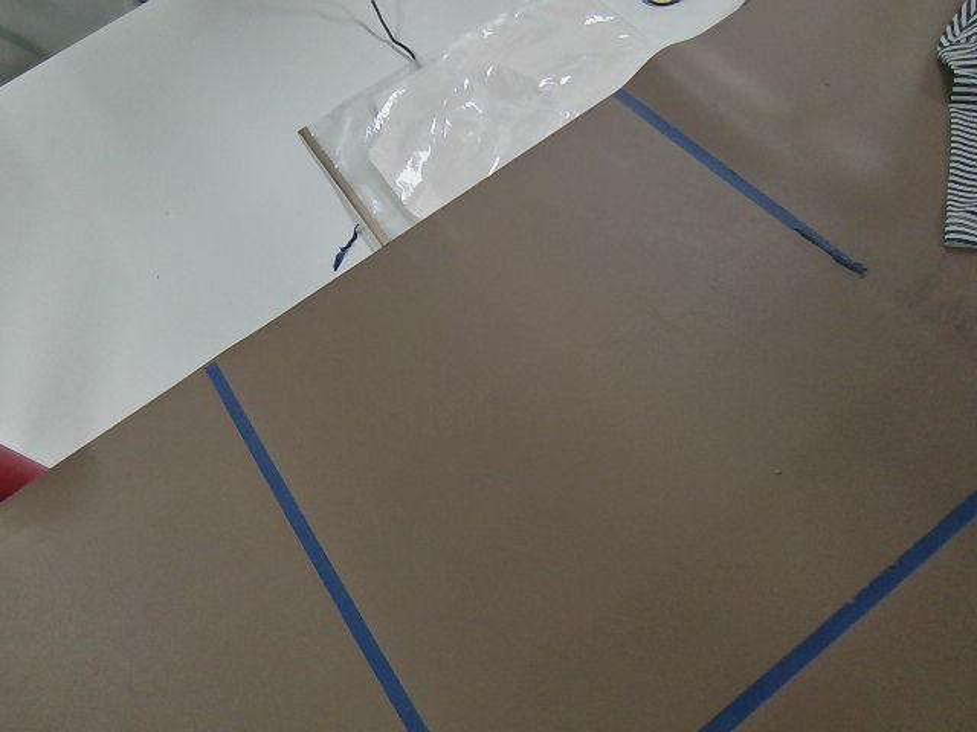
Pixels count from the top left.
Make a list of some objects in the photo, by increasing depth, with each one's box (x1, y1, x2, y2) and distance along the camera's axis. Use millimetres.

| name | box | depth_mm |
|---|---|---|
| striped cloth | [937, 0, 977, 249] | 554 |
| red object | [0, 445, 46, 500] | 568 |
| blue tape strip | [615, 90, 867, 274] | 574 |
| clear plastic bag | [308, 0, 649, 242] | 760 |

